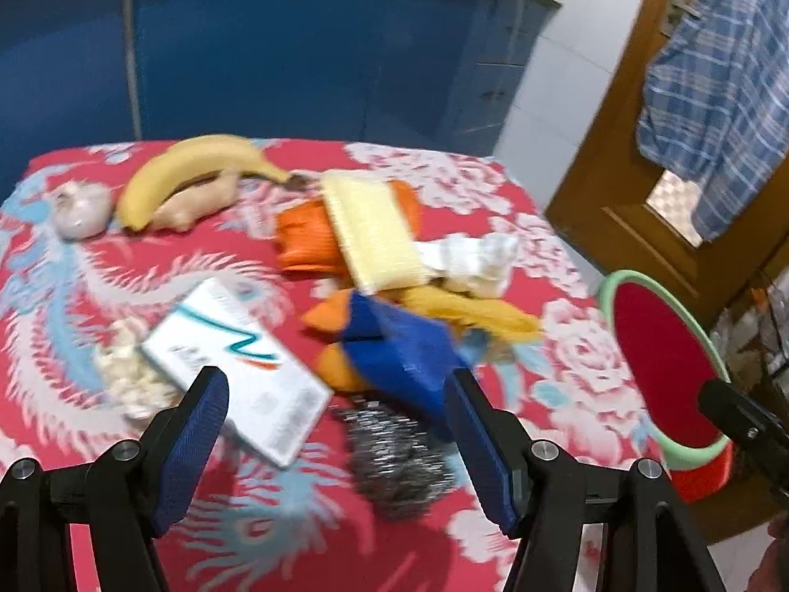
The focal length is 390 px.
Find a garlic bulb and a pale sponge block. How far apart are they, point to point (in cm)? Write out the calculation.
Garlic bulb: at (84, 211), depth ≈ 24.2 cm
Pale sponge block: at (373, 238), depth ≈ 24.2 cm
Offset in the image plane ≈ 21.6 cm
Depth offset = 24.2 − 24.2 = 0.0 cm
Straight-line distance = √(offset in the image plane² + depth offset²) = √(21.6² + 0.0²) = 21.6 cm
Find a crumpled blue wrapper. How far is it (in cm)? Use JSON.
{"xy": [398, 351], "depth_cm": 17.3}
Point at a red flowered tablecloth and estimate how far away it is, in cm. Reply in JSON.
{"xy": [45, 412], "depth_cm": 16.8}
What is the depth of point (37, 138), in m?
0.362
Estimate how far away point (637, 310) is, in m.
0.392
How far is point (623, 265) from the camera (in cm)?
112.5
